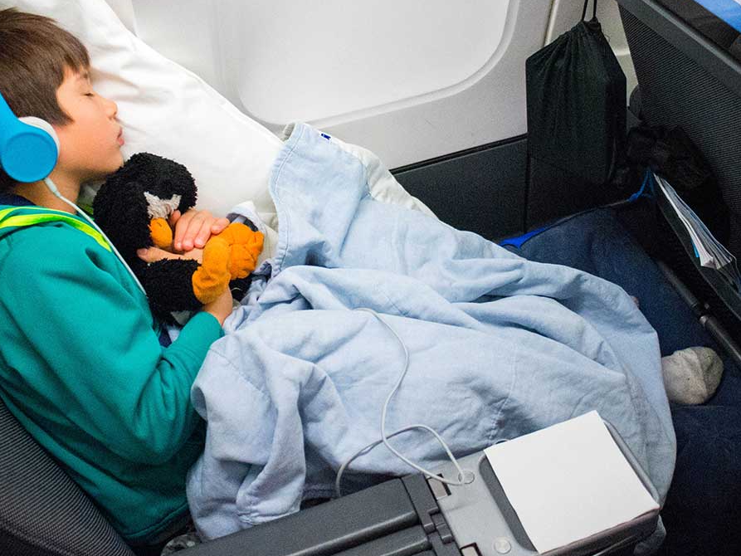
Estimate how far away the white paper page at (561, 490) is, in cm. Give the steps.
Endpoints: (508, 502), (626, 456)
True span ≈ 14.8 cm
Apparent span = √((626 − 508)² + (502 − 456)²) = 127 px
Focal length ≈ 760 px
Depth = focal length × true span / apparent span = 760 × 14.8 / 127 = 88.6 cm
